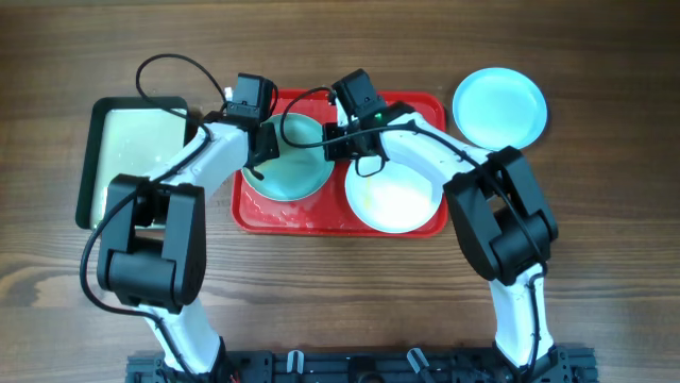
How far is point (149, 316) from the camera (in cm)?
53.8
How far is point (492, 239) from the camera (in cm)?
52.0
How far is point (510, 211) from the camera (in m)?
0.544
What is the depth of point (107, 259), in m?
0.479
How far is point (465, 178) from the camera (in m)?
0.521
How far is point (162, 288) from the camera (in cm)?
47.8
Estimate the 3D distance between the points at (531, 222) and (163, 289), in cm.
39.3
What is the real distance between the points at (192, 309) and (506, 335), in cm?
41.3
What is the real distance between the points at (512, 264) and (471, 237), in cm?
5.5
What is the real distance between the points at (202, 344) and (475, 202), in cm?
39.5
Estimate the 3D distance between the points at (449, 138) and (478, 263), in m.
0.155
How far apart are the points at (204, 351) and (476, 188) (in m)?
0.413
